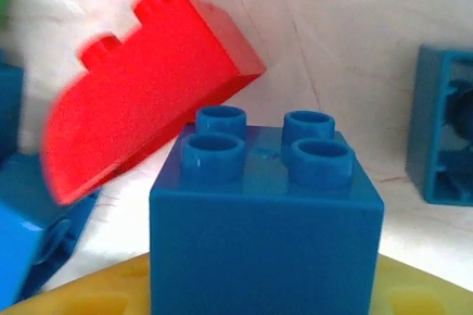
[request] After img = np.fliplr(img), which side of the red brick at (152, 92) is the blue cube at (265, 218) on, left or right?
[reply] left
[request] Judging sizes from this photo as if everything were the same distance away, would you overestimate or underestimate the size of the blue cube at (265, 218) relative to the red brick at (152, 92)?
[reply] overestimate
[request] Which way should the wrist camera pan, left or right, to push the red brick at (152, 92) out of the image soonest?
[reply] right
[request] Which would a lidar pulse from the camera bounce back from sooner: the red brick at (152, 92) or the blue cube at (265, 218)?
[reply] the blue cube
